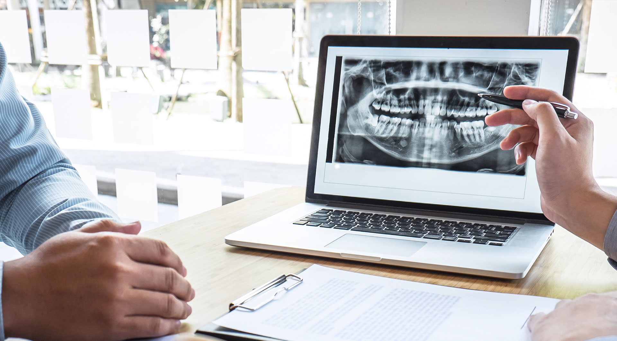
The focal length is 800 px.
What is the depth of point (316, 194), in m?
1.142
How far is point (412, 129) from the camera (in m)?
1.115
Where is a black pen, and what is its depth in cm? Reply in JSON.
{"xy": [518, 104], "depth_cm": 94.8}
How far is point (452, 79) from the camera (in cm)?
110.4
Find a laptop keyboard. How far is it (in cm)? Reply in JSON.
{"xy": [410, 227], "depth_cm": 101.1}
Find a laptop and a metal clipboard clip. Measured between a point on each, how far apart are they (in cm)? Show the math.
Laptop: at (420, 156), depth ≈ 110.5 cm
Metal clipboard clip: at (267, 291), depth ≈ 82.3 cm
Offset in the image plane ≈ 24.5 cm
Depth offset = 110.5 - 82.3 = 28.2 cm
Total distance = √(offset in the image plane² + depth offset²) = √(24.5² + 28.2²) = 37.4 cm
